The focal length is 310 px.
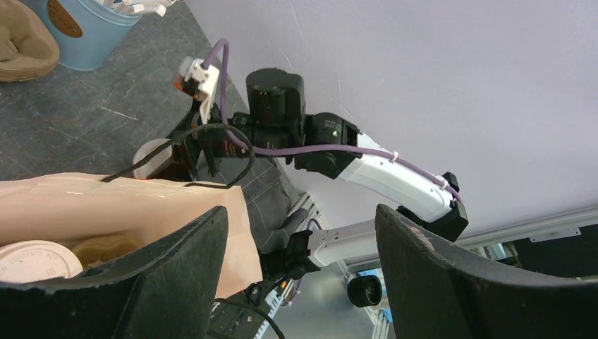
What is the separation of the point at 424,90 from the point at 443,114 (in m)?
0.075

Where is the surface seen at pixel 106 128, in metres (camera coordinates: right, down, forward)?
(-0.344, -0.074, 0.527)

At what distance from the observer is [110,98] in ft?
1.806

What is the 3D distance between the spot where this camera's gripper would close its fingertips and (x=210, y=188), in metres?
0.212

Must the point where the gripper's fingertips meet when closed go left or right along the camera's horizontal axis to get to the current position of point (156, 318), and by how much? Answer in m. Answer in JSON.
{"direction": "left", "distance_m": 0.035}

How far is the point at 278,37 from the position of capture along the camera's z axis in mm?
810

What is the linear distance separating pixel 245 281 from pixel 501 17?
70.9 centimetres

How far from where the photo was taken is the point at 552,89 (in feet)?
2.105

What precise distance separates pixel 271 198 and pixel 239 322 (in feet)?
0.891

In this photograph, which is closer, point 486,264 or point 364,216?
point 486,264

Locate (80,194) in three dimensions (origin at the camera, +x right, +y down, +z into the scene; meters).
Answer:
(-0.194, 0.021, 0.262)

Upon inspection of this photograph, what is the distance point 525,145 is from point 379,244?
0.746m

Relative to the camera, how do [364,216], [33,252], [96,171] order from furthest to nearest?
[364,216] → [96,171] → [33,252]

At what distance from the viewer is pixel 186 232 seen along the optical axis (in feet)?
0.348

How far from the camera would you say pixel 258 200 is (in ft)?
2.283

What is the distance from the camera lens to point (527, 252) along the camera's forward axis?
88.7 cm

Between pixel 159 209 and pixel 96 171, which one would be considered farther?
pixel 96 171

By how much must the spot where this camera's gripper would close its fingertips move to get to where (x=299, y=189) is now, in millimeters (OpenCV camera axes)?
(-13, 42, 831)

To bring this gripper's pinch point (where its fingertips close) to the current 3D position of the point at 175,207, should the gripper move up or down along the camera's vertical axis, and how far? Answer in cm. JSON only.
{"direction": "down", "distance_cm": 2.4}

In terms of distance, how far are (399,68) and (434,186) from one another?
0.391m

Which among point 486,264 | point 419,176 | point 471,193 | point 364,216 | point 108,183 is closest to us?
point 486,264

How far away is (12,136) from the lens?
416 millimetres

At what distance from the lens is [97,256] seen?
42.8 cm

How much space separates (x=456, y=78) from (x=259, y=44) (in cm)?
51.3

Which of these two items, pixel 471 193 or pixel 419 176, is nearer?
pixel 419 176

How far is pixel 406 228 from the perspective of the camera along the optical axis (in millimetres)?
107

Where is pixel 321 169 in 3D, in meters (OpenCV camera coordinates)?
(0.023, -0.002, 0.410)
